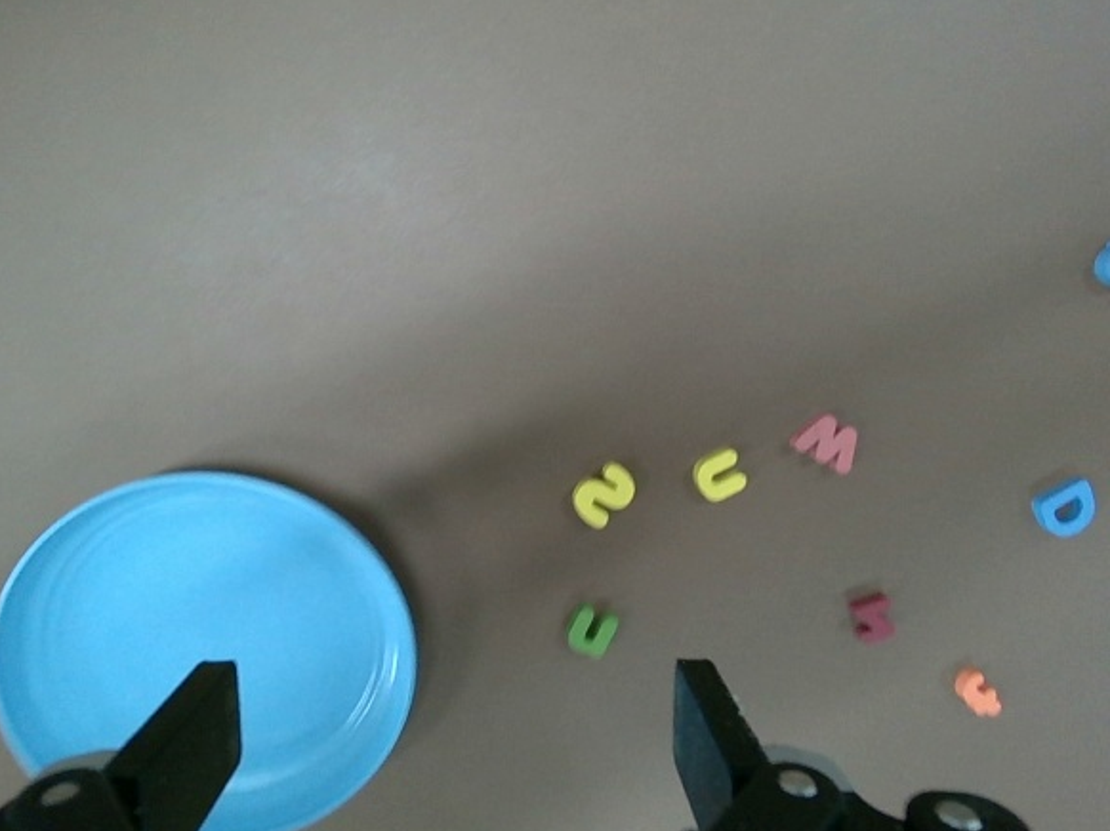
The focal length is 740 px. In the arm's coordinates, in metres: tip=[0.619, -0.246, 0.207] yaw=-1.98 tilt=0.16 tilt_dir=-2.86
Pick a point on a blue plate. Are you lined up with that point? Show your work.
Blue plate: pixel (176, 618)
Spot straight below the gripper: (441, 434)
Error right in the picture ≈ -0.136 m
Error up in the picture ≈ -0.086 m
Picture right, in the arm's axes = (cos(yaw), sin(yaw)) = (cos(-1.98), sin(-1.98)) = (-0.398, -0.917)
Picture up, in the arm's axes = (-sin(yaw), cos(yaw)) = (0.917, -0.398)
Move = error right * picture right + error up * picture up = -0.136 * (-0.398, -0.917) + (-0.086) * (0.917, -0.398) = (-0.025, 0.159) m
New position = tip + move = (0.619, -0.246) + (-0.025, 0.159) = (0.594, -0.087) m
Length of the move = sqrt((-0.025)^2 + 0.159^2) = 0.161 m
Lined up (within 0.02 m)? 0.161 >= 0.02, so no
